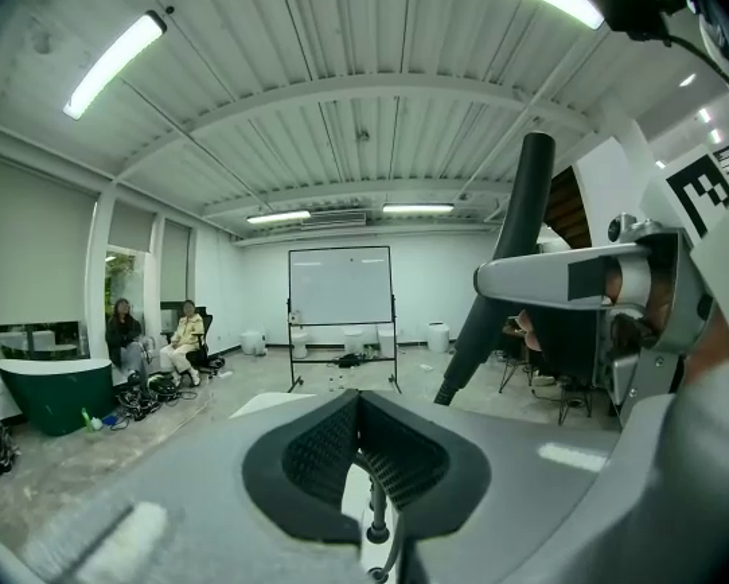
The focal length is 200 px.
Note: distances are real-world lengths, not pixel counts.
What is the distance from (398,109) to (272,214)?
2.40 metres

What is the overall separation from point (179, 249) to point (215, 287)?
1.00 metres

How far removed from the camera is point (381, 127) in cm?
172.6

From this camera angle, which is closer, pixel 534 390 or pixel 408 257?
pixel 534 390

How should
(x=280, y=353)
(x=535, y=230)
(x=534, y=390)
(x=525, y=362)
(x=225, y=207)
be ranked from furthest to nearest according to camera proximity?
1. (x=280, y=353)
2. (x=225, y=207)
3. (x=525, y=362)
4. (x=534, y=390)
5. (x=535, y=230)

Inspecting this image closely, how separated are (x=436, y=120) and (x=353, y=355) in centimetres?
320.3

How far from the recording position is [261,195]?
2.77m

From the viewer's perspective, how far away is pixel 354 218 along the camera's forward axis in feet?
11.55

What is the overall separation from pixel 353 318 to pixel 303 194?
197.7cm

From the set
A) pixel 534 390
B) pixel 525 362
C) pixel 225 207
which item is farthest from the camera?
pixel 225 207

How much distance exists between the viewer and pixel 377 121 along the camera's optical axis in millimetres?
1653

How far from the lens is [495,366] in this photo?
2566mm

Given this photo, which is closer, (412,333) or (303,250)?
(303,250)

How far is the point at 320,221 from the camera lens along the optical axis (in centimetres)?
355.2

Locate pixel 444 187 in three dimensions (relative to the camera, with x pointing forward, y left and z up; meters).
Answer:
(2.686, -1.176, 1.519)

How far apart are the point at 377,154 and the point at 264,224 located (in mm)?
2861

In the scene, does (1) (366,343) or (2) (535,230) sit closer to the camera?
(2) (535,230)

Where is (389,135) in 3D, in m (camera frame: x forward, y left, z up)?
(1.850, -0.280, 1.671)

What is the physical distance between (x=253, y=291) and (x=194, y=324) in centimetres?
201.8

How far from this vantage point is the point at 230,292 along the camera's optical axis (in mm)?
3808

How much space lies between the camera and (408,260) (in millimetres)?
4113

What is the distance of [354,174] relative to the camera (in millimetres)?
2579

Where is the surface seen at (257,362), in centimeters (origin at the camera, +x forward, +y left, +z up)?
(312.7, 183.2, -122.3)
